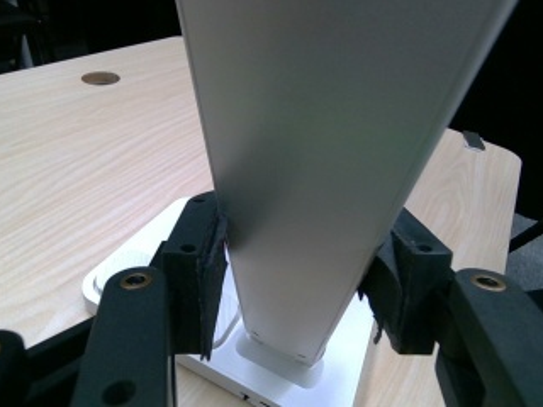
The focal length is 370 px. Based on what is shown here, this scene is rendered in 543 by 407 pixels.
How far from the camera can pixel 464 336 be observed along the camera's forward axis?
2.58 inches

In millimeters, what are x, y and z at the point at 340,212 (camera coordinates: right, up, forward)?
(14, -2, 76)

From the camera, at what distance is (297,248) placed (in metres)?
0.09

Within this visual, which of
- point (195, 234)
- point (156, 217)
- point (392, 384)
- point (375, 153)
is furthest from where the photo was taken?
point (156, 217)

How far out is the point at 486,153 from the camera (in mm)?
490

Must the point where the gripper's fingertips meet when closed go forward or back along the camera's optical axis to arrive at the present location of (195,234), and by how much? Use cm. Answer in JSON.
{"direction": "back", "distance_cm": 3.0}

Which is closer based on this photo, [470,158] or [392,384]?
[392,384]

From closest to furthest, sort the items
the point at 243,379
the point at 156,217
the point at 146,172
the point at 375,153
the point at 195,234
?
1. the point at 375,153
2. the point at 195,234
3. the point at 243,379
4. the point at 156,217
5. the point at 146,172

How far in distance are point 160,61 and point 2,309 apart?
1.508 ft

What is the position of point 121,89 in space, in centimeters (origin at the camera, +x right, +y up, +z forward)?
(-19.8, 15.1, 47.4)

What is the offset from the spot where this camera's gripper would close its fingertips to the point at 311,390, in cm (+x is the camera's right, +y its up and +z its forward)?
(1.4, -9.0, 7.7)

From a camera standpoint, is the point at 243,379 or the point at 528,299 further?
the point at 243,379

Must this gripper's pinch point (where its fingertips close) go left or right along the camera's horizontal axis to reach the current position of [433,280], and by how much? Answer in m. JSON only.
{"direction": "right", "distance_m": 0.028}

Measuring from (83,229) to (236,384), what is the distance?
0.547ft

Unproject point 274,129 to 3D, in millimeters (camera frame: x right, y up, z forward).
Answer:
(0, 13, 67)

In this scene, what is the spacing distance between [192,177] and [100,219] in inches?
3.73

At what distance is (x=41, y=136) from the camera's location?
1.184ft

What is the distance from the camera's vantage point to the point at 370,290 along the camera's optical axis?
3.72 inches

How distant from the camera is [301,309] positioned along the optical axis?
0.13 metres

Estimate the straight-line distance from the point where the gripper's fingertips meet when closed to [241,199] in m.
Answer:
0.03

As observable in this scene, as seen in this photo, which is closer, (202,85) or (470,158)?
(202,85)

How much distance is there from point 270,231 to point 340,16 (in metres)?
0.06

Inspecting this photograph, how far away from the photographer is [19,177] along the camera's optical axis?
30.7 centimetres

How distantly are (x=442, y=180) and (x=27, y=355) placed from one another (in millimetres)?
423

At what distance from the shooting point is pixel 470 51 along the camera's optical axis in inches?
1.75

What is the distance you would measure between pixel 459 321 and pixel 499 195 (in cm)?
40.0

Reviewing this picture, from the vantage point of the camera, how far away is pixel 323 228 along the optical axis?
0.269 ft
